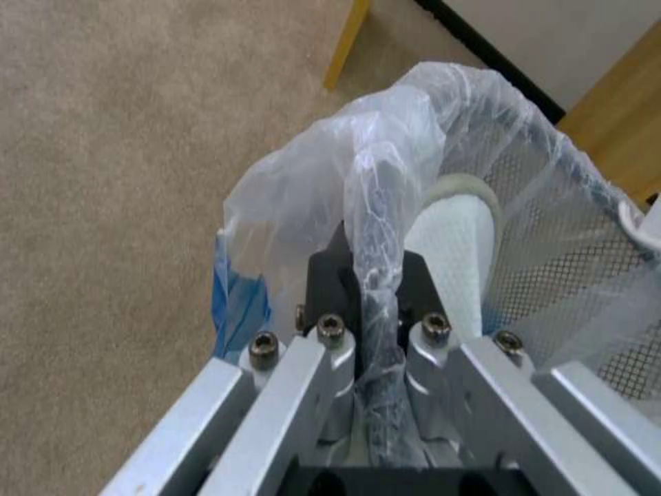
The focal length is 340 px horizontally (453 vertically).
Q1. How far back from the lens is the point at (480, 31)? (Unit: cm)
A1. 119.9

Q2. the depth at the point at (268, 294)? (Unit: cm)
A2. 18.0

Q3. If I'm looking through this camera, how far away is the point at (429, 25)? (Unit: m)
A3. 1.172

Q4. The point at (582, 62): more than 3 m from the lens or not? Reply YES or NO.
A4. NO

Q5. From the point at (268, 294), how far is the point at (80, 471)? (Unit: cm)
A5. 29.7

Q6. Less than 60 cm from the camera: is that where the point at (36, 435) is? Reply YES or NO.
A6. YES

